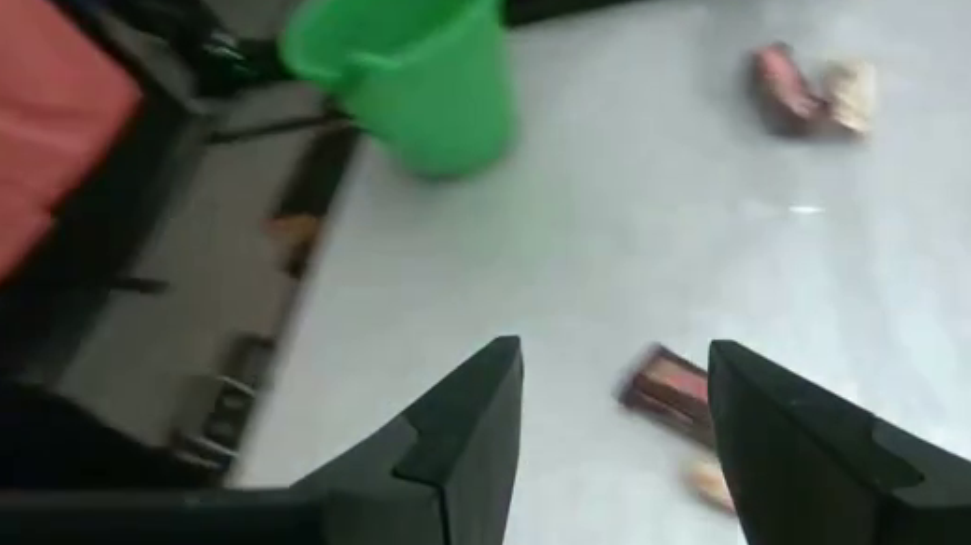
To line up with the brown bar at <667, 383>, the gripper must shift right.
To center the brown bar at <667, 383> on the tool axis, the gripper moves 1.9 inches to the right and 4.8 inches down.
